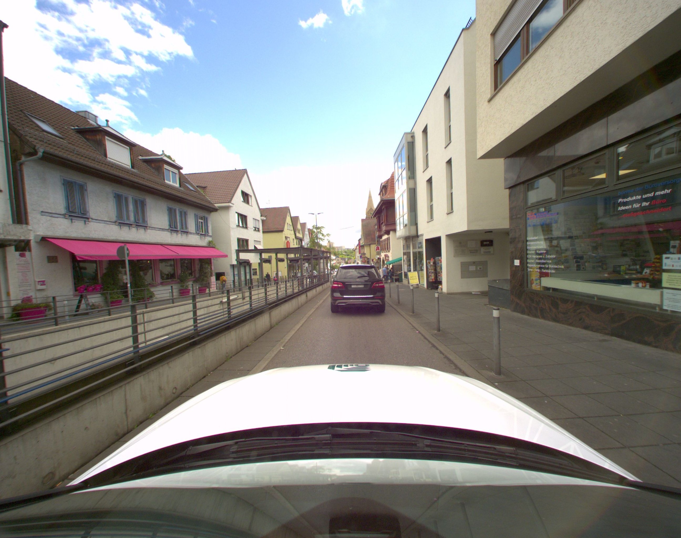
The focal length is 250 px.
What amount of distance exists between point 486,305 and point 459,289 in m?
4.14

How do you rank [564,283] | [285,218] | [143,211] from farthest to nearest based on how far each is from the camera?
1. [285,218]
2. [143,211]
3. [564,283]

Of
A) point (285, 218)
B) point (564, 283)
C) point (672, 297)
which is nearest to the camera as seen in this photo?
point (672, 297)

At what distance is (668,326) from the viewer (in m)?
3.77

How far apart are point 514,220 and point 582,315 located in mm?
3036

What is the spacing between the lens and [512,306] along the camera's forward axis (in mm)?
7415

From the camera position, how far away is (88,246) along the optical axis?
11.5 m

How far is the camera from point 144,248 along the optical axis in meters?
14.3

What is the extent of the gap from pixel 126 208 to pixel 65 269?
177 inches

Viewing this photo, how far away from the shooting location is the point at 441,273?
43.8 ft

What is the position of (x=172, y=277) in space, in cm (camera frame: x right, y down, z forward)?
(-1340, 74, 1973)

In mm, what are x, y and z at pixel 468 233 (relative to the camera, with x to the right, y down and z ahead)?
(6058, -1644, 12513)

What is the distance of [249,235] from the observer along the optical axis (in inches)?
1171

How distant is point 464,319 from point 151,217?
18200 mm

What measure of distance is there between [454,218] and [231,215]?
21.8 metres

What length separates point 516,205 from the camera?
275 inches

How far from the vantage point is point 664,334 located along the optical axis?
380 cm

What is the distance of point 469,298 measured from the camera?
1076 centimetres

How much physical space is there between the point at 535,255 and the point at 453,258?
5.74 metres

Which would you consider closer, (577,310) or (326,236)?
(577,310)

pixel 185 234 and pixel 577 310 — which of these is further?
pixel 185 234

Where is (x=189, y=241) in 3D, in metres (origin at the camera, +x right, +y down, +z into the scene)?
(-11.78, -1.93, 19.27)

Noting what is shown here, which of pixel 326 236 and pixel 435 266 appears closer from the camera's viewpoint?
pixel 435 266
